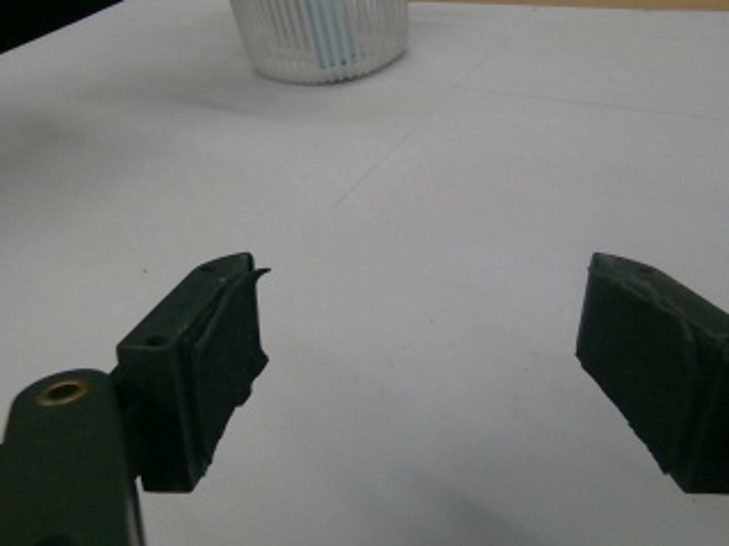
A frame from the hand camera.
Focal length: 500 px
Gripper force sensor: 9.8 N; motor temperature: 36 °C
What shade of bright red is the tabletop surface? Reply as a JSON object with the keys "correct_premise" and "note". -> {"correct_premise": false, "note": "The surface isn't red; it is white or pale grey."}
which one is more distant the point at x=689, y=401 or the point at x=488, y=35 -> point at x=488, y=35
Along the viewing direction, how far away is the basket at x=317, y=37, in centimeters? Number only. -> 31.4
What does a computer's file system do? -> A file system organizes how data is stored, named and found on a storage device.
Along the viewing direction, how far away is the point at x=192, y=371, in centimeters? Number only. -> 7.1
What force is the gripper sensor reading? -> The gripper force sensor is reading 9.8 N.
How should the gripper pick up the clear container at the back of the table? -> Gently, by its sides, keeping it upright.
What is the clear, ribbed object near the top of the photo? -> It looks like a clear ribbed container, such as a cup or small basket, of which only the lower part is in view.
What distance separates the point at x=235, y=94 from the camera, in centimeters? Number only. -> 35.6
